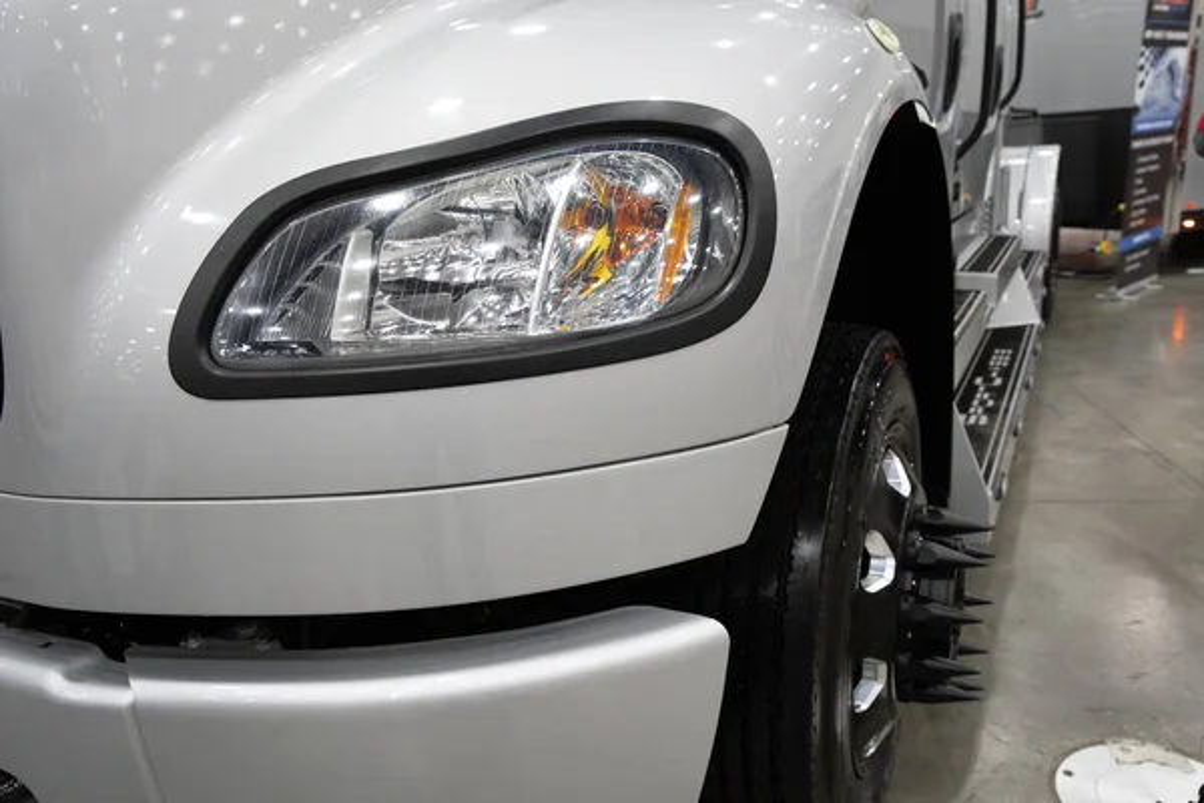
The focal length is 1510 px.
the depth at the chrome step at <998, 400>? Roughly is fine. roughly 3.3 m
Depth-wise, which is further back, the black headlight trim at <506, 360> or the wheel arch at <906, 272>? the wheel arch
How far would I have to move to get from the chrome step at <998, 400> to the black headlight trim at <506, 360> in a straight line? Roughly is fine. roughly 2.0 m
